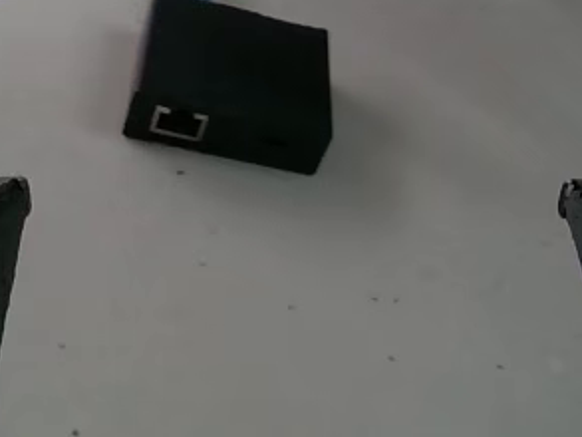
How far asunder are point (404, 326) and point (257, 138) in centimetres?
6.1

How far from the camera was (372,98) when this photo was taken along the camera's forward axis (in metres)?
0.248

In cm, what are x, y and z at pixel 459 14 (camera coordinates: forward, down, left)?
(28.8, -7.5, -6.2)

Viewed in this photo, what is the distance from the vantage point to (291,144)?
0.211m

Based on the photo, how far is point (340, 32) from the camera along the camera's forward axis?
0.261 m

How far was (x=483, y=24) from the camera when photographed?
0.948ft

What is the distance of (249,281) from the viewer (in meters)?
0.194

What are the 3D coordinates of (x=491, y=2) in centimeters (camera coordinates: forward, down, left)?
(29.9, -8.2, -7.6)

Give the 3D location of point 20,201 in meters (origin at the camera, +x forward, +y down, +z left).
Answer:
(0.099, -0.002, 0.035)

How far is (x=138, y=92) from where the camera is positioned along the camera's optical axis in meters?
0.196

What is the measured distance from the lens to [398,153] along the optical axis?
237 mm

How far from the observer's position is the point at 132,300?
0.180 m

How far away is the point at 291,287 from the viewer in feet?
0.648
